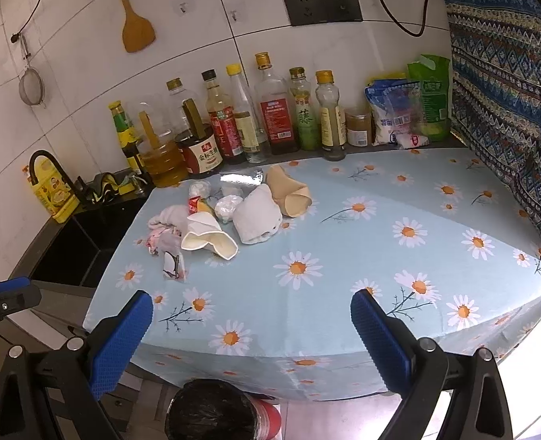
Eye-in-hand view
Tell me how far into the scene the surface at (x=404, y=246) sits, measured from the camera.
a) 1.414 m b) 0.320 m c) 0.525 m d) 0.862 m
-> b)
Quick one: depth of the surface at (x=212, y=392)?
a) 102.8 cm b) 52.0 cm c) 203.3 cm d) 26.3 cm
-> b)
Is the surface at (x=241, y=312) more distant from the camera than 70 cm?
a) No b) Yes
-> a)
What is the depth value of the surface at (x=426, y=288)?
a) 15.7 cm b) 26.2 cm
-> b)
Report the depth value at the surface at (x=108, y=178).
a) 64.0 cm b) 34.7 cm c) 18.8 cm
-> a)
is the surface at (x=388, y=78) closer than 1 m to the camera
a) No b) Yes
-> b)
